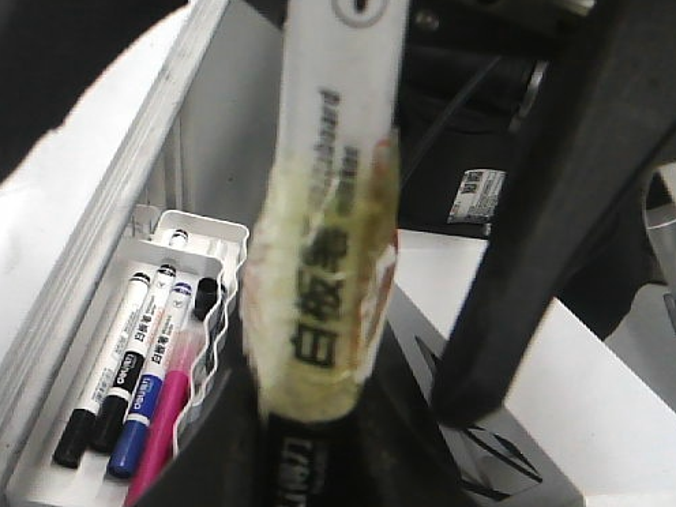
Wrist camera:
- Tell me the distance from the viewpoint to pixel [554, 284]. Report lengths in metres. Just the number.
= 0.095
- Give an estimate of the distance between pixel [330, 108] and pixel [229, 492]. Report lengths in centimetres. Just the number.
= 4.6
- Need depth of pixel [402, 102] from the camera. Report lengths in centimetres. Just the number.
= 43.1
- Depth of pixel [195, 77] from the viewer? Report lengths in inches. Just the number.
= 16.2
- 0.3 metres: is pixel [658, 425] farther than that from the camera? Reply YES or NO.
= YES
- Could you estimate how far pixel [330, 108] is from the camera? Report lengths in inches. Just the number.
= 3.2
